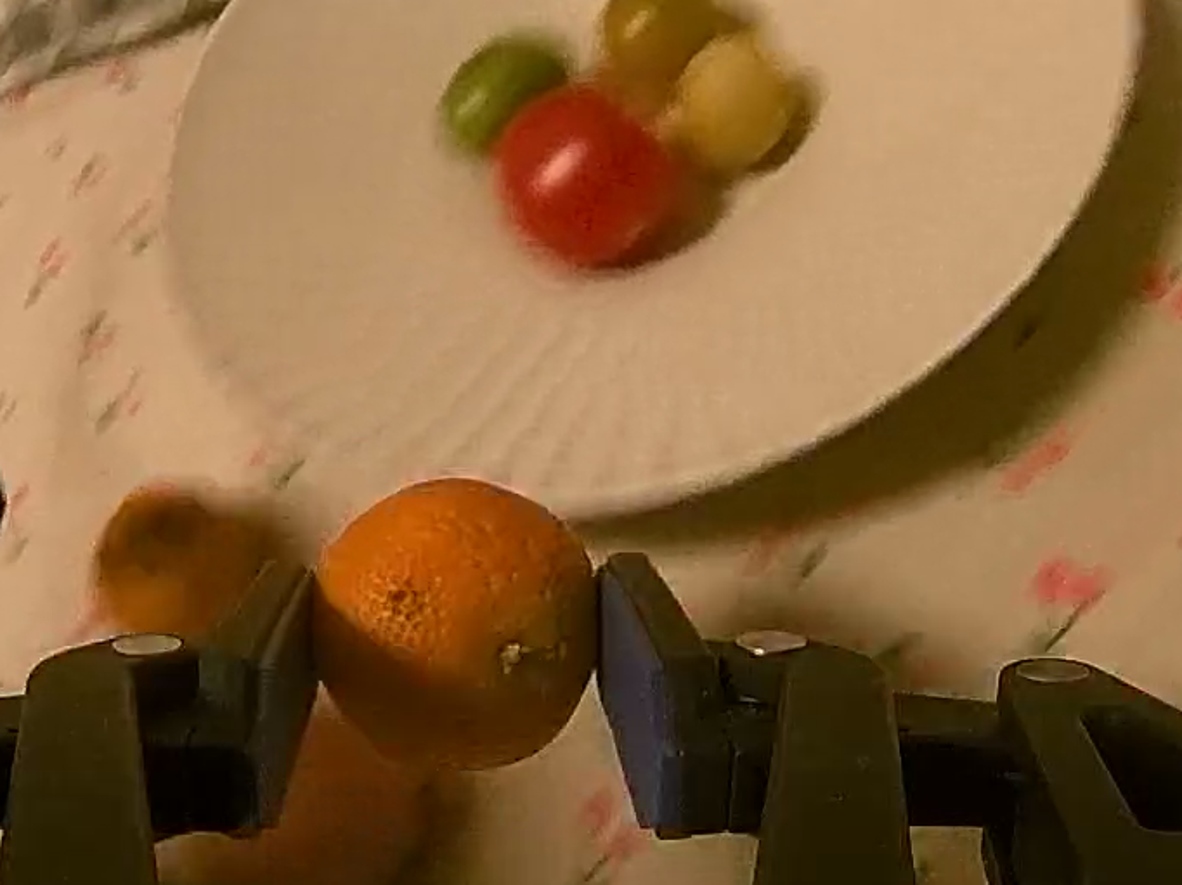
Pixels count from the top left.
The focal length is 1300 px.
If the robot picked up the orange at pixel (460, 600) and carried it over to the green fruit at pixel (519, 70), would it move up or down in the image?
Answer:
Up
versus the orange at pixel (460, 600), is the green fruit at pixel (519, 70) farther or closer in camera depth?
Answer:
Farther
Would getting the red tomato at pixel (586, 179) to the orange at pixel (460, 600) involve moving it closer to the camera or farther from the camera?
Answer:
Closer
